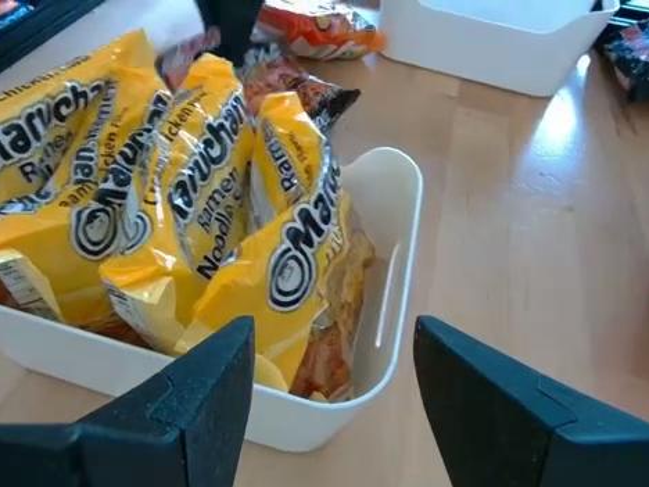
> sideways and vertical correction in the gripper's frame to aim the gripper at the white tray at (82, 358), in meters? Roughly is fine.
In the gripper frame, pointing the fingers straight at the white tray at (82, 358) calls for a shift of 0.09 m to the left and 0.04 m down.
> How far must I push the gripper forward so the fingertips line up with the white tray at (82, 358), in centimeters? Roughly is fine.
The along-axis distance from the fingertips to the white tray at (82, 358) works out to 5 cm.
